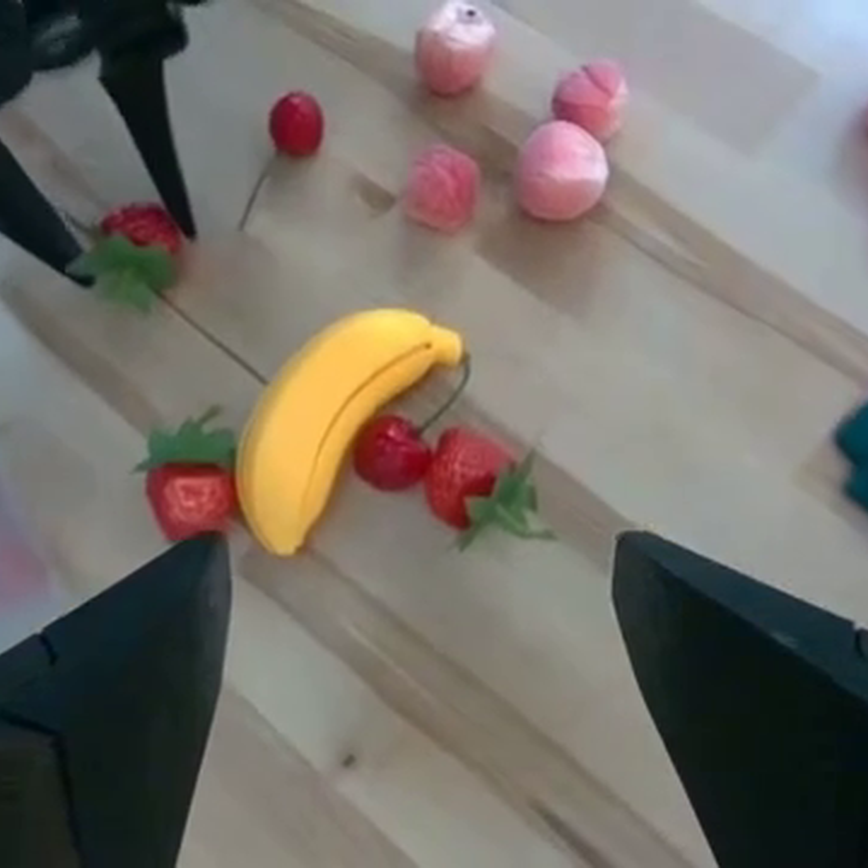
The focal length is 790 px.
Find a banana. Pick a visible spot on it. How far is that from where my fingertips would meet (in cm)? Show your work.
Where the fingertips would meet: at (449, 566), depth ≈ 10.9 cm
Banana: at (329, 420), depth ≈ 25.6 cm
Ahead = object depth - fingertip depth = 25.6 - 10.9 = 14.7 cm
Right of the fingertips ≈ -2.5 cm
Down from the fingertips ≈ -2.2 cm
Distance = √(ahead² + right² + down²) = √(14.7² + (-2.5)² + (-2.2)²) = 15.1 cm
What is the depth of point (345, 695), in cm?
26.6
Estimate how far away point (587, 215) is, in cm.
28.9
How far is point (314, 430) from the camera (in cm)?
25.6
